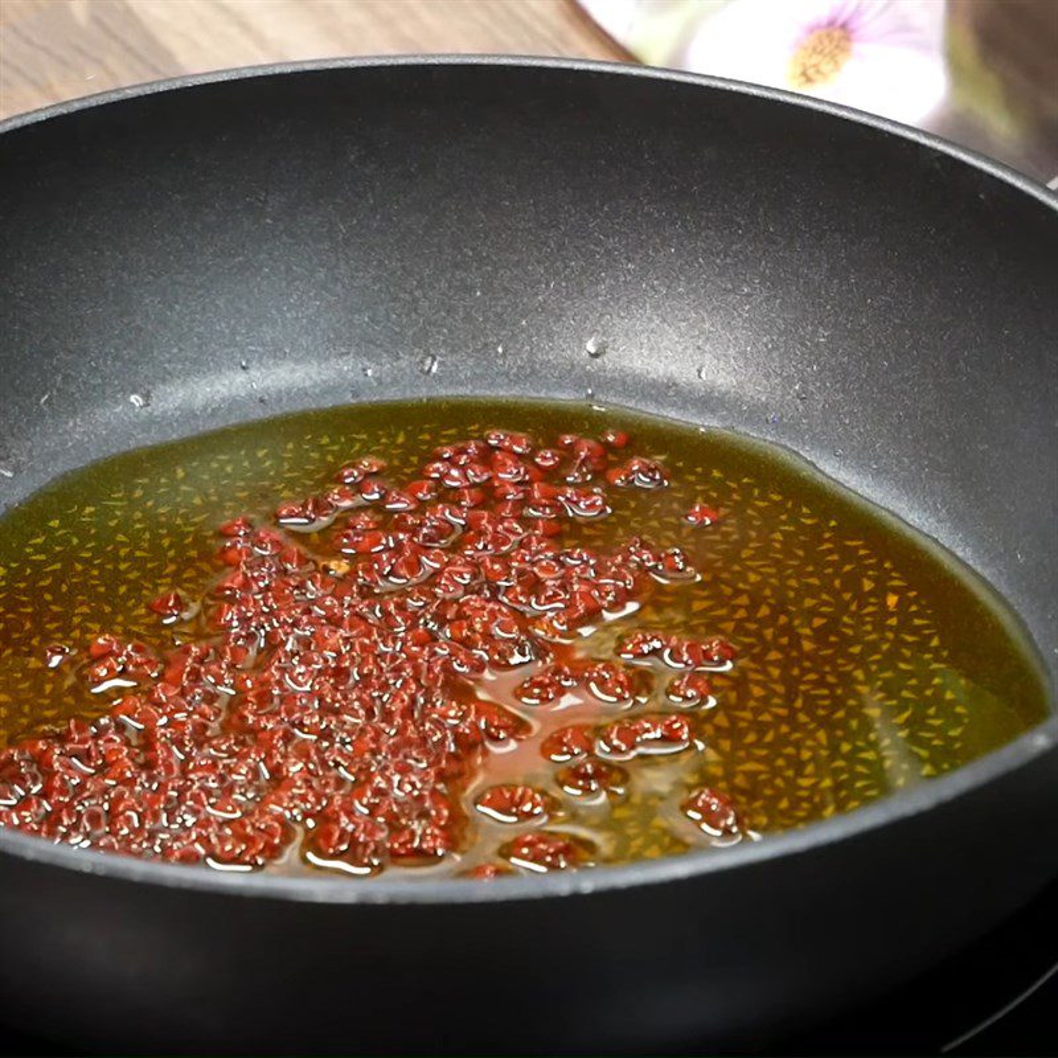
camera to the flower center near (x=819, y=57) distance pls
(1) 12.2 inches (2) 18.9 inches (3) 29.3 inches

(2)

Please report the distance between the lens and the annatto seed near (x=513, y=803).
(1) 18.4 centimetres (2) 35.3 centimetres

(2)

